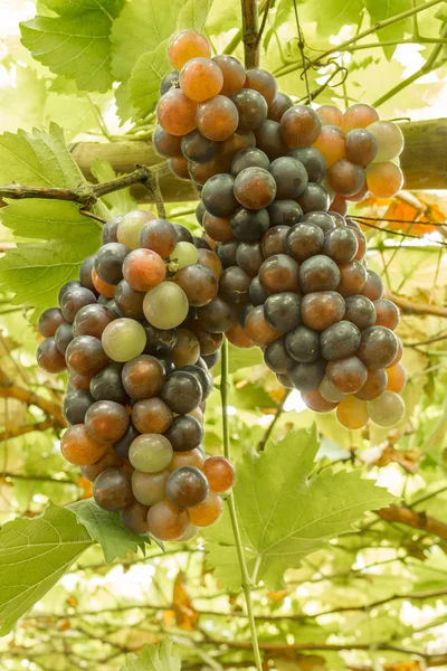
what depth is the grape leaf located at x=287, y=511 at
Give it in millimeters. about 643 mm
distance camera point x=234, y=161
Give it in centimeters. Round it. about 49 cm
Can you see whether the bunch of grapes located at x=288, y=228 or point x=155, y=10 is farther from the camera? point x=155, y=10
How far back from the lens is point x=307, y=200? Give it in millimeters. about 491 mm
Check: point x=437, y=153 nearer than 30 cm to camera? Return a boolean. false
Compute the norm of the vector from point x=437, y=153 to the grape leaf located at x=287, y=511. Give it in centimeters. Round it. about 25 cm
